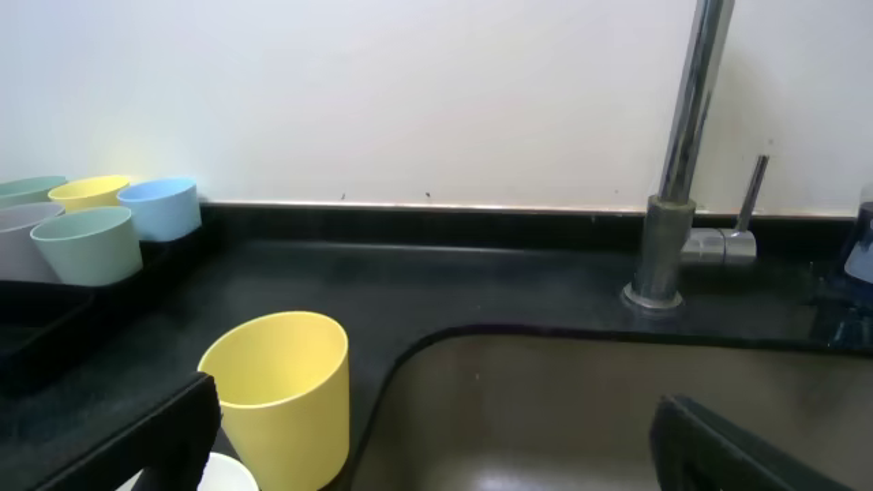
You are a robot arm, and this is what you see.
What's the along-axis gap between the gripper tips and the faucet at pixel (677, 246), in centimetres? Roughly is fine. 25 centimetres
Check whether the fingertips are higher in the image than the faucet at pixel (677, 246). no
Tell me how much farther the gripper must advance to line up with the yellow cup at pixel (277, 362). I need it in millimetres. 134 millimetres
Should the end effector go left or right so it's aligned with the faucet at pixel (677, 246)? right
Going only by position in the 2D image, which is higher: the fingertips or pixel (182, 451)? the fingertips
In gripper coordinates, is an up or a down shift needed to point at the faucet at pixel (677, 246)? down
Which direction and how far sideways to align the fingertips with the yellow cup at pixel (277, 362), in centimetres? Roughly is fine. 10 centimetres to the left
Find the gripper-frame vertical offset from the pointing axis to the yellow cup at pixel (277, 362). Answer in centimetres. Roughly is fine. 12 centimetres down
